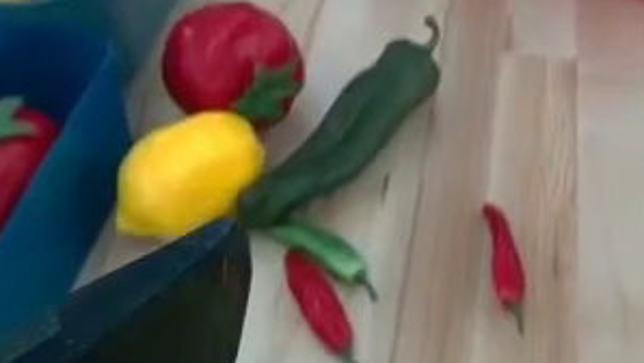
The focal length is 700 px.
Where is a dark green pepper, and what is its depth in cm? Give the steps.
Location: (390, 89)
Endpoints: (329, 112), (374, 156)
Size in pixels = √((374 − 329)² + (156 − 112)²) = 63 px
True size ≈ 3.1 cm
Depth = focal length × true size ÷ size in pixels = 700 × 3.1 ÷ 63 = 34.4 cm
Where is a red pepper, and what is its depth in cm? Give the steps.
Location: (508, 273)
Endpoints: (498, 208), (514, 317)
Size in pixels = √((514 − 498)² + (317 − 208)²) = 110 px
True size ≈ 5.1 cm
Depth = focal length × true size ÷ size in pixels = 700 × 5.1 ÷ 110 = 32.5 cm
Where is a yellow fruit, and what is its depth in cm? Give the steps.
Location: (191, 165)
Endpoints: (117, 203), (259, 146)
Size in pixels = √((259 − 117)² + (203 − 146)²) = 153 px
True size ≈ 6.5 cm
Depth = focal length × true size ÷ size in pixels = 700 × 6.5 ÷ 153 = 29.7 cm
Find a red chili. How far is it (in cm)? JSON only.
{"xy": [312, 288], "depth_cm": 29.7}
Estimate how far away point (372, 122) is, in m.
0.338
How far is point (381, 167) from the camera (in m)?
0.353
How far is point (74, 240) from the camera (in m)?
0.301
